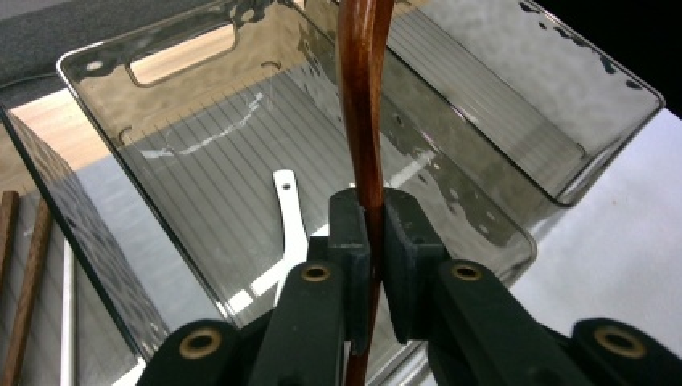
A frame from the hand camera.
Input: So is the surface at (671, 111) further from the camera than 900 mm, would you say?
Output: No.
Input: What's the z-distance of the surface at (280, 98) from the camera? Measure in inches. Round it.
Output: Close to 12 in.
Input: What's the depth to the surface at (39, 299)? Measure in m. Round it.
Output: Close to 0.21 m.
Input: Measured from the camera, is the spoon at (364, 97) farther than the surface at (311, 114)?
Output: No.
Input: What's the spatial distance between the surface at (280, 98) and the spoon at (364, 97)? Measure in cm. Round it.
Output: Estimated: 24 cm.
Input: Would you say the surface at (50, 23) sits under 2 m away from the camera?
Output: Yes.
